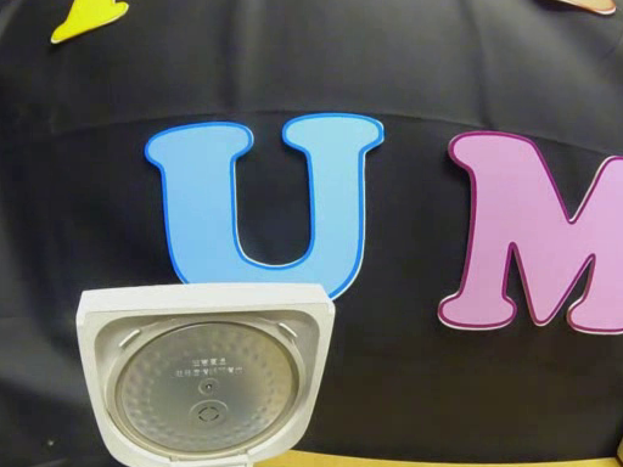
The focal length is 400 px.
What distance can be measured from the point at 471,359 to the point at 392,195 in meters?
0.292

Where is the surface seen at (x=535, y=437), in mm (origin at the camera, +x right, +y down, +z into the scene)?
(415, 368, 515)

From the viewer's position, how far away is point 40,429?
21.91 inches

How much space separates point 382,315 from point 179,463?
0.345 metres

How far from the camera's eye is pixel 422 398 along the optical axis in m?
0.541

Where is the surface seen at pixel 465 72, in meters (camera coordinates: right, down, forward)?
(0.213, -0.263, 0.470)

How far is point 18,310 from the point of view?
588mm

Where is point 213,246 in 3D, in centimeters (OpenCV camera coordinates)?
(-13.7, 1.8, 53.9)

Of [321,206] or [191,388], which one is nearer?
[191,388]

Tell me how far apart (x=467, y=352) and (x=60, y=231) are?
69.9 cm

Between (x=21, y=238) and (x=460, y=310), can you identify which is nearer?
(x=460, y=310)

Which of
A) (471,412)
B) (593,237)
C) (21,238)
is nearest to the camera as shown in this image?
(593,237)

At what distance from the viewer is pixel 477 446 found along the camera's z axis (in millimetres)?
545

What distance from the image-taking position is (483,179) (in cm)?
47.5

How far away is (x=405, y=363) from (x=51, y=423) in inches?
27.95

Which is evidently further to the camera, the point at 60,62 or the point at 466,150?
the point at 60,62

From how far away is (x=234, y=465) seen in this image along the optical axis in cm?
37.1

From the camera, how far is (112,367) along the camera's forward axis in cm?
29.5

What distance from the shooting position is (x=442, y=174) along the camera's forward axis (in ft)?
1.603

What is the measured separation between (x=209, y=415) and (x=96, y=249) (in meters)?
0.385

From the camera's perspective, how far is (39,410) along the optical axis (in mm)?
566

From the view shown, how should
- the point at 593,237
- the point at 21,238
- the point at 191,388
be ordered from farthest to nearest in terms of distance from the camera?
the point at 21,238 > the point at 593,237 > the point at 191,388

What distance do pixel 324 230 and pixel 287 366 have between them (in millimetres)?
218
